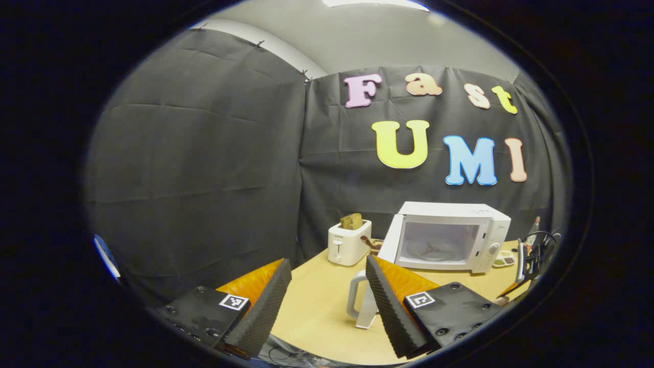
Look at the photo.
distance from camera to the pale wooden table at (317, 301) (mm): 367
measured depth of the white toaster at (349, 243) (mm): 577
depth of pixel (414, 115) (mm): 837
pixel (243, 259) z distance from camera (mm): 688
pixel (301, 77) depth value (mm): 1116
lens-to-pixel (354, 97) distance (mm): 1041
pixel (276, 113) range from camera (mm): 919
